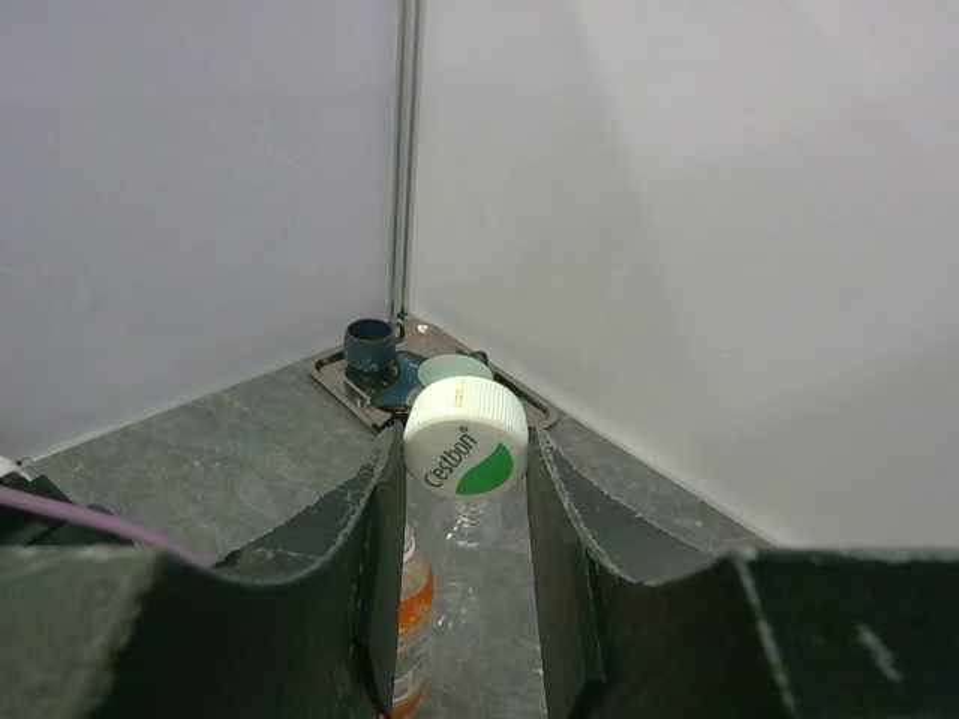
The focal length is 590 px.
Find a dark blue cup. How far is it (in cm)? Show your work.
Location: (370, 340)
Opposite edges: (373, 319), (373, 373)
Apparent size = 373 - 319 = 54 px
Real size: about 9.0 cm
Distance = focal length * real size / apparent size = 590 * 9.0 / 54 = 98.3 cm
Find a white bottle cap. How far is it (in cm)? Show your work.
Location: (465, 438)
Opposite edges: (405, 438), (526, 438)
Apparent size = 526 - 405 = 121 px
Real size: about 2.7 cm
Distance = focal length * real size / apparent size = 590 * 2.7 / 121 = 13.2 cm
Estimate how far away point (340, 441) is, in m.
0.811
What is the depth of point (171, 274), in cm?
81.7
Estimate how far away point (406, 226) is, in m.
1.068
